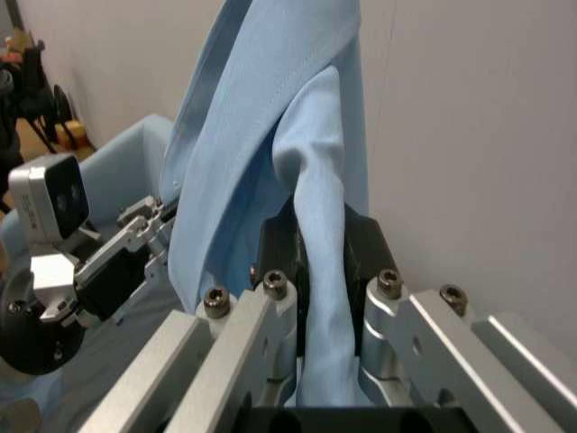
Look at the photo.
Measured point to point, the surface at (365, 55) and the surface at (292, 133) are 57.3 centimeters apart.
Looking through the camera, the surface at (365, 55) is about 61.5 centimeters away.
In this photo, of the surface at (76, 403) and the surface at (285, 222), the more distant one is the surface at (76, 403).
